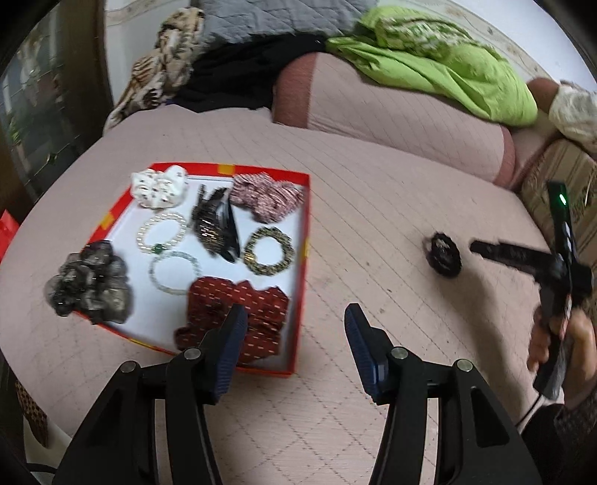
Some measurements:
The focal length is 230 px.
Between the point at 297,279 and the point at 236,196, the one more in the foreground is the point at 297,279.
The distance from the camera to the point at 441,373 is 0.063 metres.
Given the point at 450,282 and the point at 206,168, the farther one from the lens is the point at 206,168.
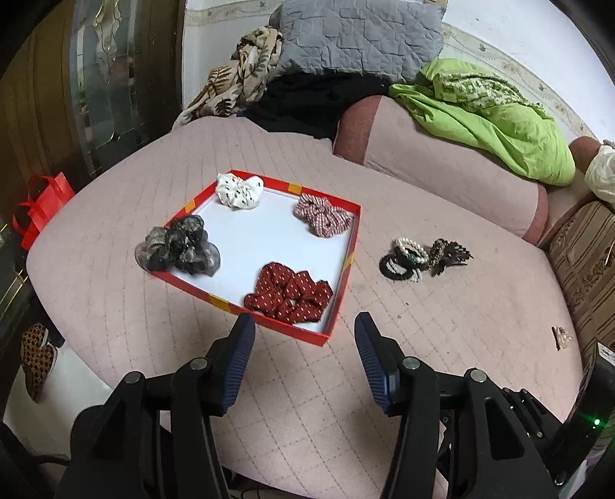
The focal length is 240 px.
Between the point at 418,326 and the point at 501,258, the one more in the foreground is the point at 418,326.
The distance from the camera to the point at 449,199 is 0.602 metres.
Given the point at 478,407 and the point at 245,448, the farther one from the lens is the point at 245,448.
